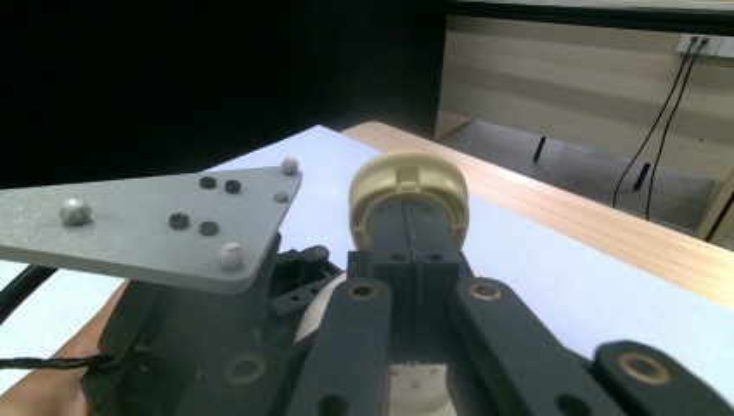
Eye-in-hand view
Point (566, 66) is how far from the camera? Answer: 1253 mm, roughly.
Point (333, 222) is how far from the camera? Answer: 359 mm, roughly.
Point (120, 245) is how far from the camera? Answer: 68 mm, roughly.
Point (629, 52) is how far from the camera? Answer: 1112 mm, roughly.
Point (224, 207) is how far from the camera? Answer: 102 mm, roughly.
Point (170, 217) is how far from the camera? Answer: 89 mm, roughly.
